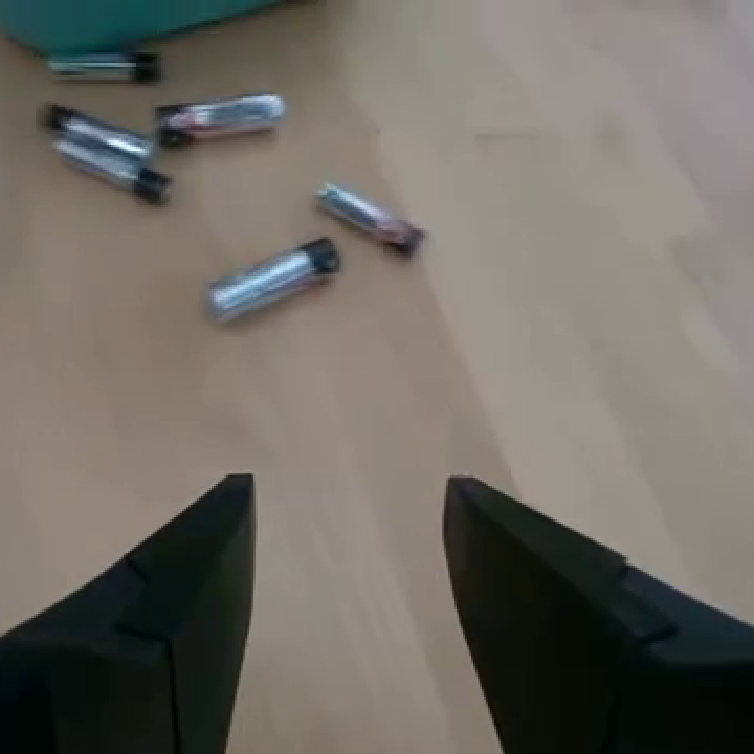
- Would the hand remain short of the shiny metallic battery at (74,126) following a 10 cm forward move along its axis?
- yes
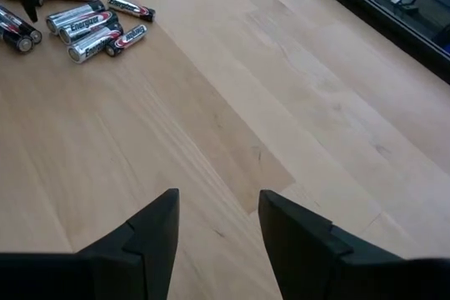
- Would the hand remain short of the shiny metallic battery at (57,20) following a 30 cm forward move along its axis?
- no
